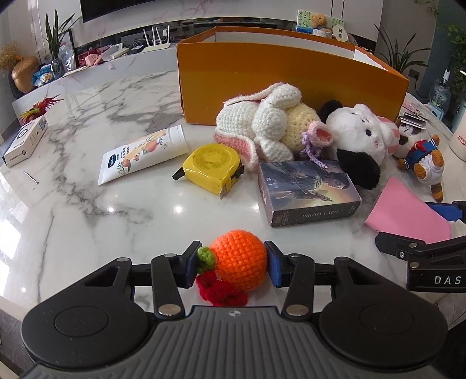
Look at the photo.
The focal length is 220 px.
**Question:** will need to grip the yellow tape measure at (x=212, y=166), how wide is it
**Answer:** ~55 mm

**Question:** I want the one farther from the camera, the tube at (x=143, y=154) or the crocheted orange fruit at (x=240, y=263).
**Answer:** The tube

**Question:** Can you tell me whether the marble table at (x=73, y=204) or the white plush dog at (x=361, y=139) is closer to the camera?
**Answer:** The white plush dog

**Question:** Need the closer of the photo card box at (x=305, y=192) and the open orange box at (x=286, y=78) to the camera.
**Answer:** The photo card box

**Question:** depth of the yellow tape measure at (x=212, y=166)
**Answer:** ~197 mm

**Question:** From where this photo was taken, how far away is the crocheted rabbit at (x=268, y=122)?
**Answer:** ~177 mm

